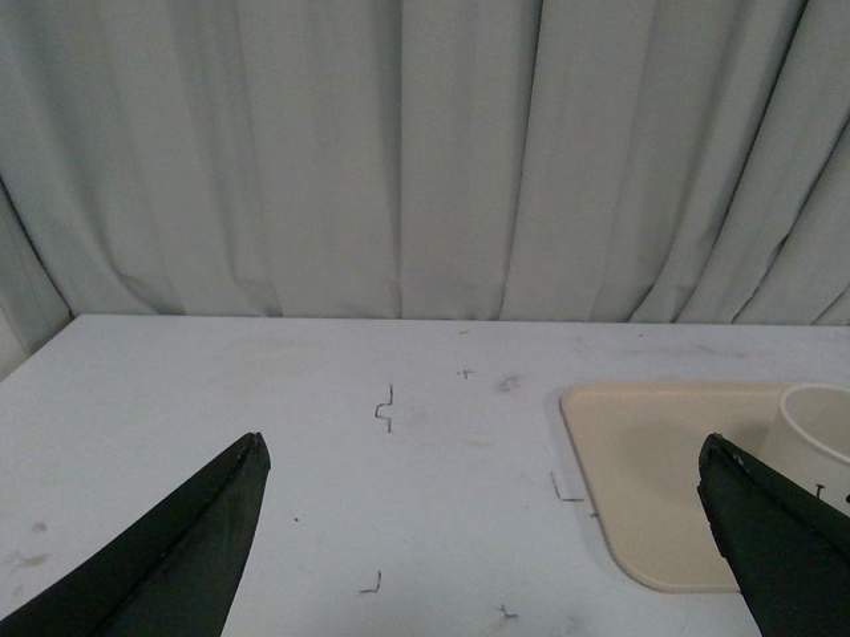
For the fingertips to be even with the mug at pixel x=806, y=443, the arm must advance 18.7 centimeters.
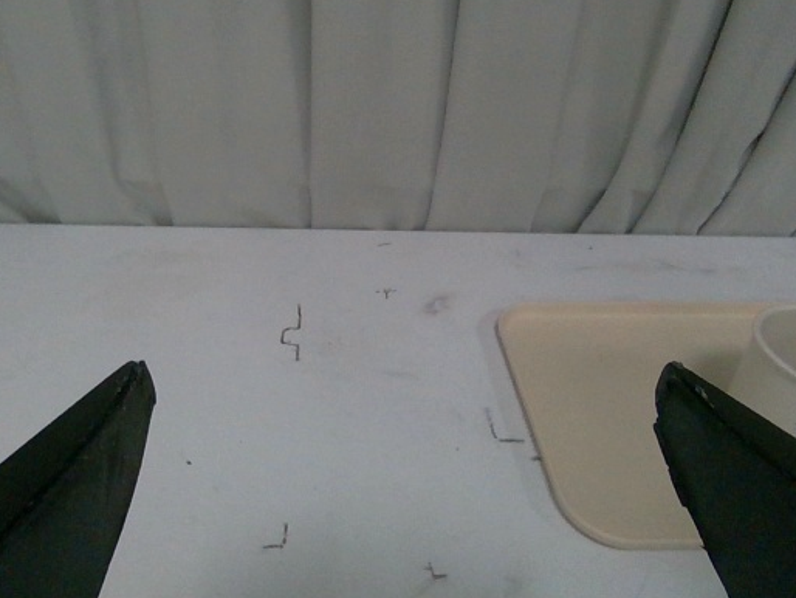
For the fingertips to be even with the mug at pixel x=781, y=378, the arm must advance 18.9 centimeters.
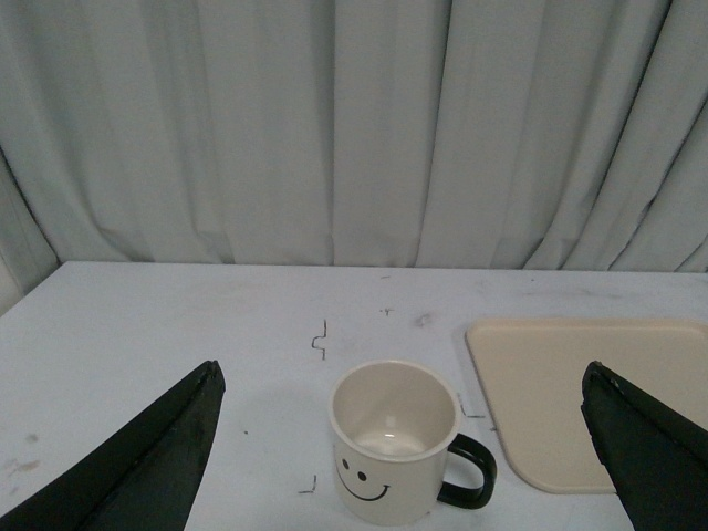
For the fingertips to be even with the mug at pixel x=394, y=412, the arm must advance 19.1 centimeters.
